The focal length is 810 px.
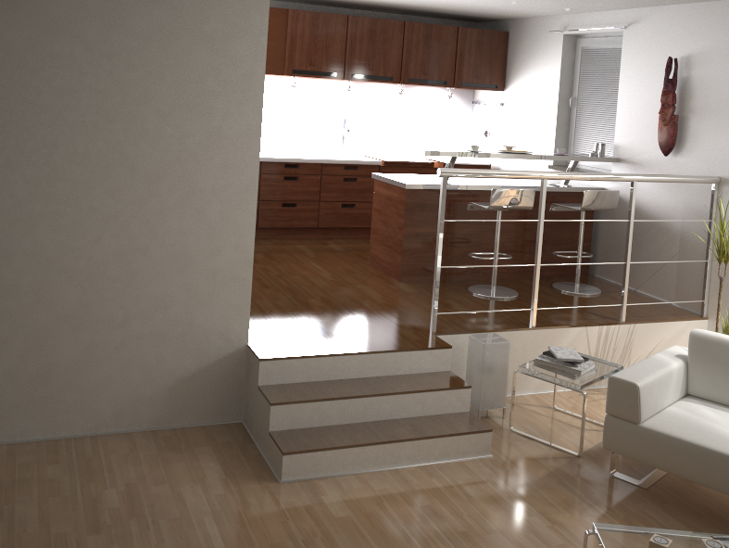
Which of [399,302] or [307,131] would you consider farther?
[307,131]

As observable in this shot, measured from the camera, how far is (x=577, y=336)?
227 inches

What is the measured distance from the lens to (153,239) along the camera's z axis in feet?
14.6

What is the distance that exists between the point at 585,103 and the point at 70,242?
199 inches

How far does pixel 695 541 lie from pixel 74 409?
307 centimetres

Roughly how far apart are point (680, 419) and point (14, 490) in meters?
3.27

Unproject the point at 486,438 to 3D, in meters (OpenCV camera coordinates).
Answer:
(0.67, 0.88, 4.69)

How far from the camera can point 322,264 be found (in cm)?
699

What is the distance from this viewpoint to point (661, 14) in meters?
6.35

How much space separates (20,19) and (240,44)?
44.9 inches

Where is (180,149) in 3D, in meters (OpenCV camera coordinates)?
(-1.01, -0.67, 4.39)

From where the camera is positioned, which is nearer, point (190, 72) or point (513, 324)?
point (190, 72)

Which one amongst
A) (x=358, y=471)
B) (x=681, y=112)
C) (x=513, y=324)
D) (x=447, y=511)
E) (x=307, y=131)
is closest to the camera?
(x=447, y=511)

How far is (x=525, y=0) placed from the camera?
6.57m

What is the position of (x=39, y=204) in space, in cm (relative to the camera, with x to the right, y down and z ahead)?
(-169, -36, 419)

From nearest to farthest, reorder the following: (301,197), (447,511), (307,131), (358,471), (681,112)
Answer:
1. (447,511)
2. (358,471)
3. (681,112)
4. (301,197)
5. (307,131)

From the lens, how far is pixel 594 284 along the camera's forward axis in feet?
23.0

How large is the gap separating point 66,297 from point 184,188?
832 millimetres

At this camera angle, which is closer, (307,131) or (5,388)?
(5,388)

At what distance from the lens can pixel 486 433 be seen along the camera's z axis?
15.4 ft

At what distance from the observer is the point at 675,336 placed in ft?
20.0

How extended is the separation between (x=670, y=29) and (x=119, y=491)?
16.9 ft

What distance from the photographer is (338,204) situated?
805 cm
